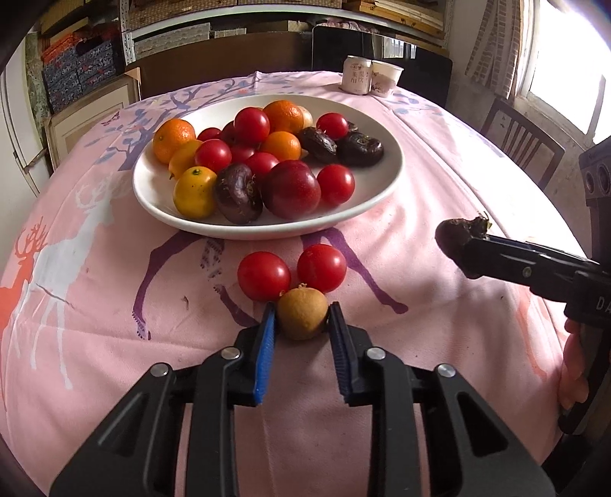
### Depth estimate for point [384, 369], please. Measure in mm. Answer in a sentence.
The distance from the camera to point [384, 369] comes out to 68 mm.

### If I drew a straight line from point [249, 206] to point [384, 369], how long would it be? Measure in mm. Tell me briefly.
Point [249, 206] and point [384, 369] sit about 119 mm from each other.

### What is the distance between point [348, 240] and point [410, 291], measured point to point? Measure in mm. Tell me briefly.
distance from point [348, 240] to point [410, 291] is roughly 58 mm

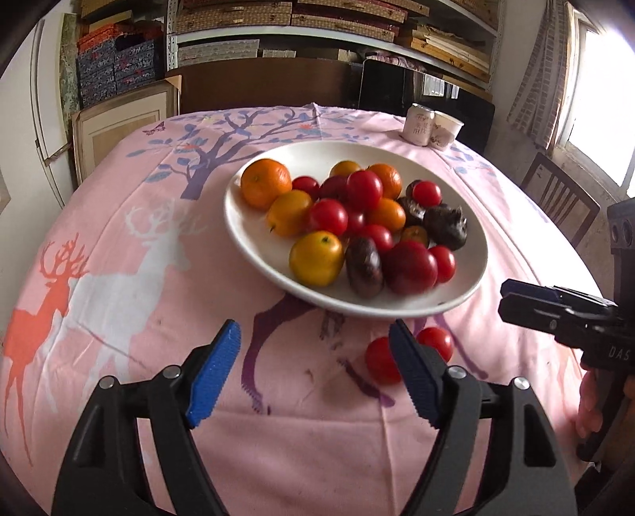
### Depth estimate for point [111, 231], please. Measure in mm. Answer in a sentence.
The distance from the camera to point [111, 231] comes out to 191 mm.

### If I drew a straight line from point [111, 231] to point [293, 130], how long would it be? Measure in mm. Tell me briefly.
Point [111, 231] and point [293, 130] sit about 367 mm from each other.

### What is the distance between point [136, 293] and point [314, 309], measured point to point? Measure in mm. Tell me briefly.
distance from point [136, 293] to point [314, 309] is roughly 141 mm

